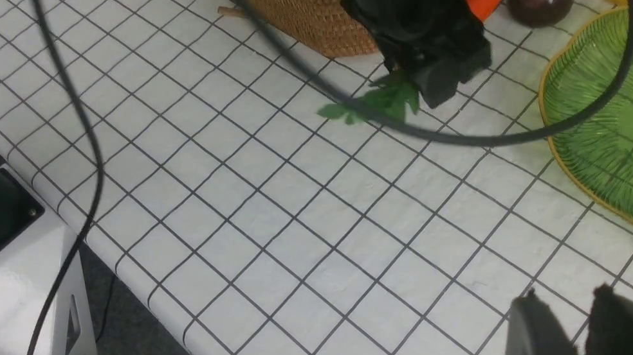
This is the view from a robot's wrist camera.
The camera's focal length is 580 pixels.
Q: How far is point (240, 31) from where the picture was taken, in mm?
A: It's 656 mm away.
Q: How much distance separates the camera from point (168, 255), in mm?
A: It's about 522 mm away.
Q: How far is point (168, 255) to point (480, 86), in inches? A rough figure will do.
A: roughly 13 in
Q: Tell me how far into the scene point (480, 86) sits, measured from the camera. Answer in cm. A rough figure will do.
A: Depth: 56 cm.
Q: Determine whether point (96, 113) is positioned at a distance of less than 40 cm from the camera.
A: nope
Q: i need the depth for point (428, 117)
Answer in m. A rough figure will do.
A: 0.55 m.
